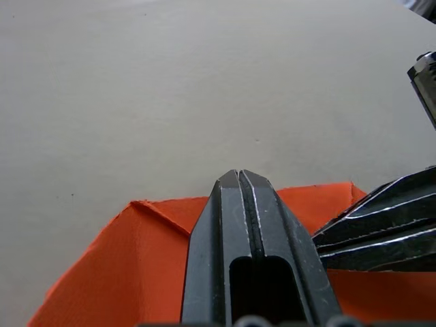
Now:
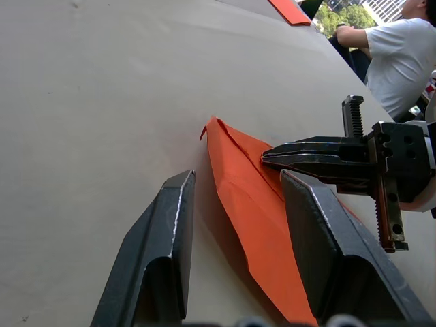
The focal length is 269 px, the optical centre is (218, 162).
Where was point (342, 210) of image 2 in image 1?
on the gripper
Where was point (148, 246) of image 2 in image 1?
on the gripper
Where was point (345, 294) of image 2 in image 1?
on the gripper
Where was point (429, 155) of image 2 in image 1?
out of view
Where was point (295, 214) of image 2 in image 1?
on the gripper
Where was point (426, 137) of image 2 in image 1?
out of view
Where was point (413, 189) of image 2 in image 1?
out of view
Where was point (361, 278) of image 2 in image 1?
on the gripper
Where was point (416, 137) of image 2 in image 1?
out of view
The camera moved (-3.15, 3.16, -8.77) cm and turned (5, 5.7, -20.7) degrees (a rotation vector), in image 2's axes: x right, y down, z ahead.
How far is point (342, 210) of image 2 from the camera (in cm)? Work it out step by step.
Match in image 1: it moves with the camera, so can't triangulate
Depth by eye ≈ 7.0 cm
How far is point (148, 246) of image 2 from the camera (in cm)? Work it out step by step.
Match in image 1: it moves with the camera, so can't triangulate
Depth by eye ≈ 6.2 cm
